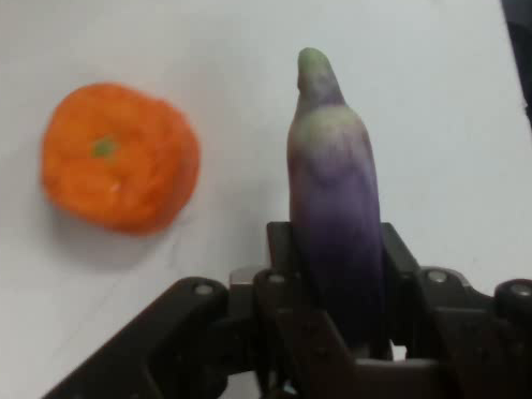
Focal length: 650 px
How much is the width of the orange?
about 2.4 in
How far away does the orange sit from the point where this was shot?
about 9.3 in
